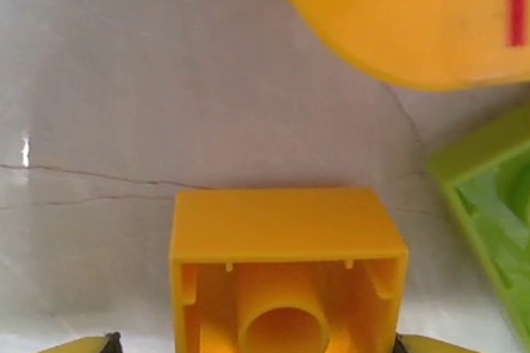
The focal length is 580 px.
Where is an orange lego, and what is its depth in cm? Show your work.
Position in the image: (286, 277)
Edge pixels: (177, 345), (391, 341)
Apparent size = √((391 − 177)² + (345 − 341)²) = 214 px
True size ≈ 3.1 cm
Distance = focal length × true size / apparent size = 580 × 3.1 / 214 = 8.4 cm
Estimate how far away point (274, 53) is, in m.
0.09
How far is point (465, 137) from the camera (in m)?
0.09
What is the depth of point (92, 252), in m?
0.10
